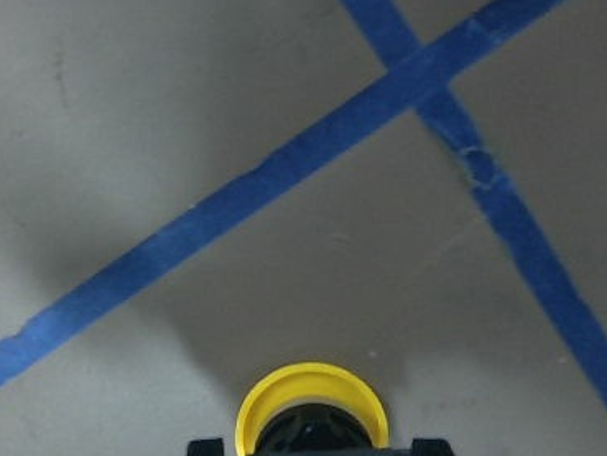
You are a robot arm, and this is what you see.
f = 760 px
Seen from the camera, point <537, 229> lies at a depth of 195 millimeters.
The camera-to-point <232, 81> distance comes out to 184 millimeters.
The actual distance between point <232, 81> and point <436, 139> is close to 52 millimeters.
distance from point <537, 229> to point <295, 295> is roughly 63 millimeters
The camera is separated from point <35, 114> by 182 millimeters.
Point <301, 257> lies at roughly 193 millimeters from the camera.
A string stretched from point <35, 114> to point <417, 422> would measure 125 millimeters.
